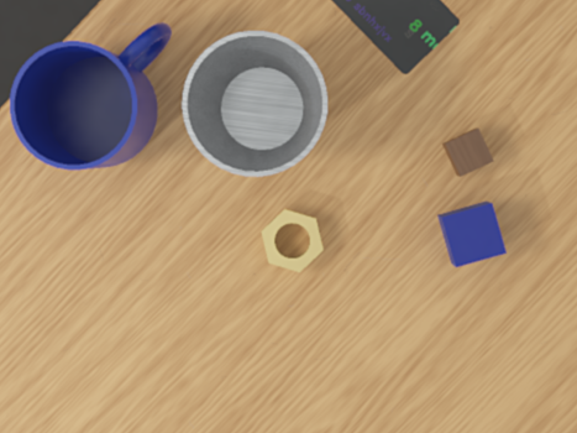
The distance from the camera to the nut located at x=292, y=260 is 97.5 cm.
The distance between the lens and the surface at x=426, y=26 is 98.5 cm.
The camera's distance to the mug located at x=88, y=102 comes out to 98.9 cm.
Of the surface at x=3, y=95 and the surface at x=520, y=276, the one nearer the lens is the surface at x=520, y=276.
